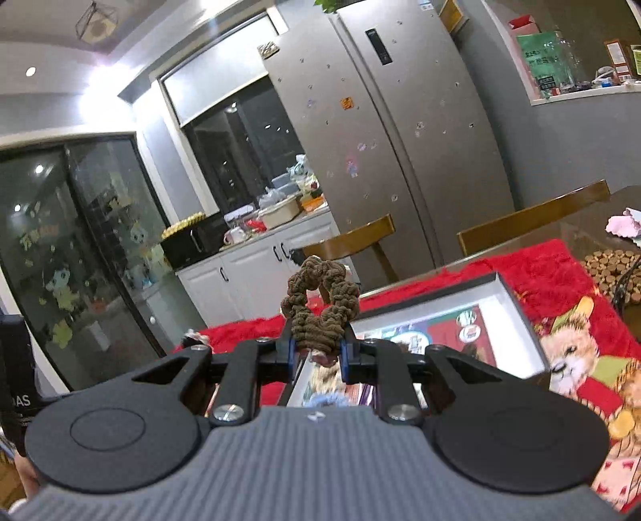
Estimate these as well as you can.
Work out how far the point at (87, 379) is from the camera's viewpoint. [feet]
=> 4.3
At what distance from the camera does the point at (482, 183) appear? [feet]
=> 4.3
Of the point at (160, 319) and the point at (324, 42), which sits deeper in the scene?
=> point at (160, 319)
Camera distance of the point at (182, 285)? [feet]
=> 7.9
